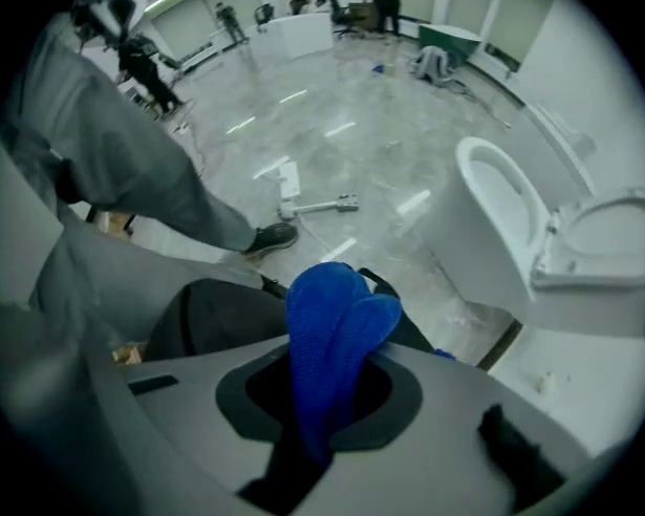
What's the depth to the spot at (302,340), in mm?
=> Roughly 73 mm.
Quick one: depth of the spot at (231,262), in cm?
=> The camera is 74.2 cm from the spot at (231,262).
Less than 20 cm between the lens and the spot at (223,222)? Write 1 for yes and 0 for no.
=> 0
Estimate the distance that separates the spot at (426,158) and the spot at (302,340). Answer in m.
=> Estimated: 1.090 m.
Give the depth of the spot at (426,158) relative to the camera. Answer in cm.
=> About 72.9 cm.
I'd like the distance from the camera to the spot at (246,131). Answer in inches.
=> The spot at (246,131) sits about 36.1 in away.
